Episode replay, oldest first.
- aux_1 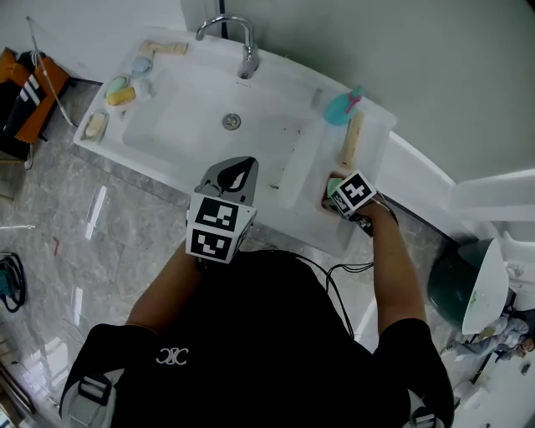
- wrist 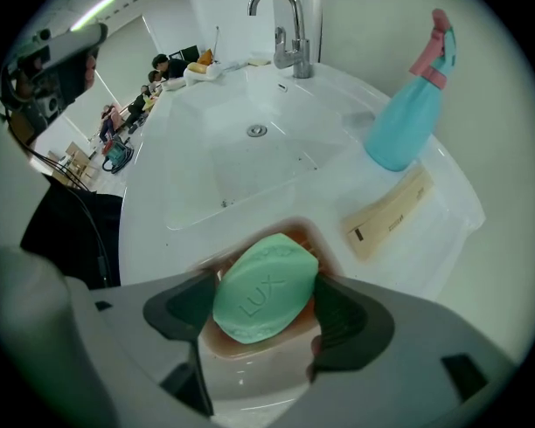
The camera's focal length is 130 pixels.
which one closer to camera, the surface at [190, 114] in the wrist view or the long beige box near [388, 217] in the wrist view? the long beige box near [388, 217] in the wrist view
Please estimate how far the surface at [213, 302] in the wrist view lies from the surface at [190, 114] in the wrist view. 61.9 centimeters or so.
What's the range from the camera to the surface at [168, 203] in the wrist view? That's 17.8 centimeters.
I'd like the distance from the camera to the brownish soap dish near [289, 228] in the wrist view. 11.7 centimeters.
